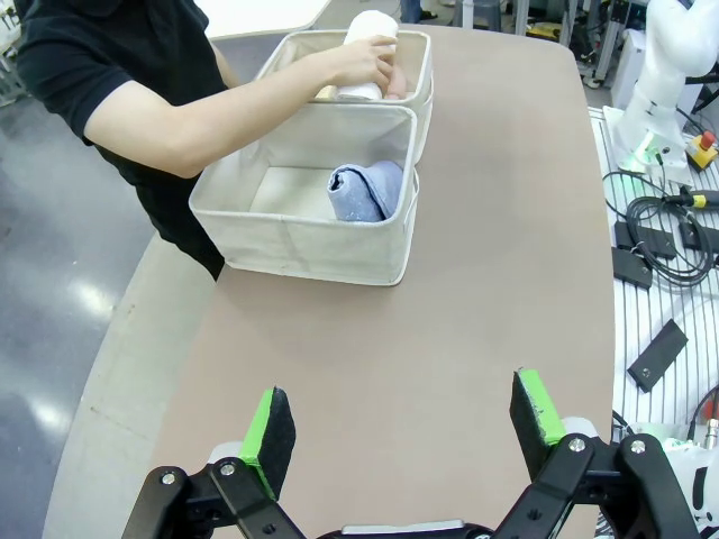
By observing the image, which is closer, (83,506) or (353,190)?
(353,190)

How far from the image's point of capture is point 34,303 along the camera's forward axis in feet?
5.758

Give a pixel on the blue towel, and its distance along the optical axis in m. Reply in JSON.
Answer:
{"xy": [365, 192], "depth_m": 0.508}

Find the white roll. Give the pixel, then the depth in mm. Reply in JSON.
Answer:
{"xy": [372, 26], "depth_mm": 609}

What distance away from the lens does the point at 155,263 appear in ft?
5.744

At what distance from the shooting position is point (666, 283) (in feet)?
2.151

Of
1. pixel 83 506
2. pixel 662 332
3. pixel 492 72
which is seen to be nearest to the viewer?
pixel 662 332

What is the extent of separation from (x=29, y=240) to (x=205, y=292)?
5.066 ft

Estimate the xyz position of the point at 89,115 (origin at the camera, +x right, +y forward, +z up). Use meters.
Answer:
(-0.338, 0.405, 0.201)

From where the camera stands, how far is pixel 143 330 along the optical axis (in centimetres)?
157.5

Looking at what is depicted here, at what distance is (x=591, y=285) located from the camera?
532 millimetres

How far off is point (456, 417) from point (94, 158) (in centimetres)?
282.4

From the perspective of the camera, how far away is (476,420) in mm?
468

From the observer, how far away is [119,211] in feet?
6.515

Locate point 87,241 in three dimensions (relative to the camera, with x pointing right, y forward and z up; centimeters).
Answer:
(-150.8, 191.1, 18.3)

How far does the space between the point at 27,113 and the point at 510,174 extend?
456.7 cm

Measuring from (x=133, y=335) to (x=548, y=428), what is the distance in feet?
5.927

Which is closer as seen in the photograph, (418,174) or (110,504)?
(418,174)

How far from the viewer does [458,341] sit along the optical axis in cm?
52.1
